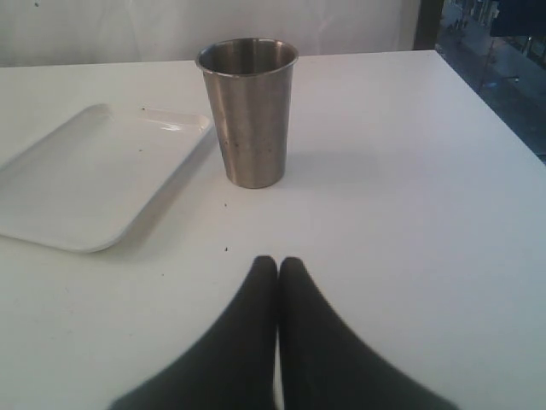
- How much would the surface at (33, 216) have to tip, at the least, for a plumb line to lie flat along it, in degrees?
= 89
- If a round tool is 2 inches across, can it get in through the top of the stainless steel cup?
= yep
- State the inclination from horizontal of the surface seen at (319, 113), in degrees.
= 0
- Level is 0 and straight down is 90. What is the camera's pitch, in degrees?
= 38
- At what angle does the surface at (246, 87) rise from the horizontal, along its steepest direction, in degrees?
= 79
